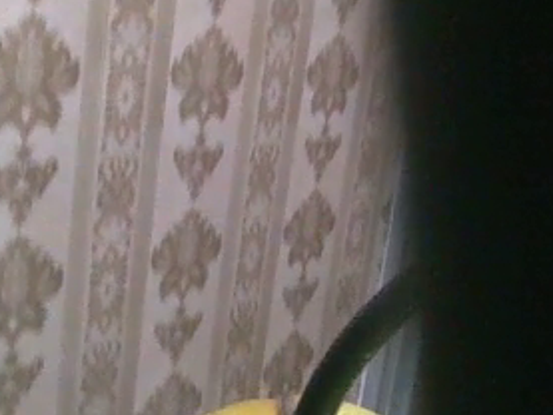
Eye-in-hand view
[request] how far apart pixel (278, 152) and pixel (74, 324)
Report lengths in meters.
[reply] 0.209
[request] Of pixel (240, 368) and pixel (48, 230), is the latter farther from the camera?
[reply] no
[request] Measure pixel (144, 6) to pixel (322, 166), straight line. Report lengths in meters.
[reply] 0.240
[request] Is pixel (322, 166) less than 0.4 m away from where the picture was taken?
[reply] no
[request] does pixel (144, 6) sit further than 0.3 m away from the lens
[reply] yes
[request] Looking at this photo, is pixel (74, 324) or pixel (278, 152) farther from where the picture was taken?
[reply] pixel (278, 152)
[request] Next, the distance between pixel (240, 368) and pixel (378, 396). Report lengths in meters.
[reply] 0.217
